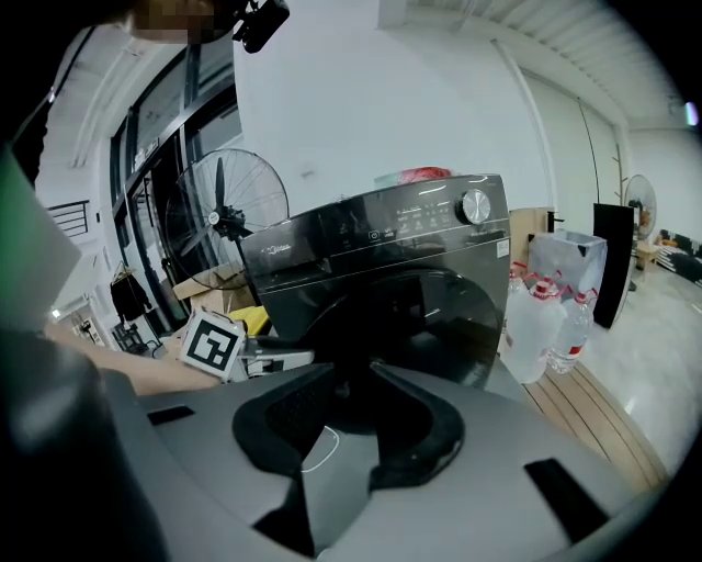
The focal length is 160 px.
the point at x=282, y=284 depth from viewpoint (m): 0.334
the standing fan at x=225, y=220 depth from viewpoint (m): 0.718
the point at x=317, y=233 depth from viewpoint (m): 0.286
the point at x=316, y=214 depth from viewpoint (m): 0.275
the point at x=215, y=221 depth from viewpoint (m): 0.652
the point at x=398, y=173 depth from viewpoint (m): 0.410
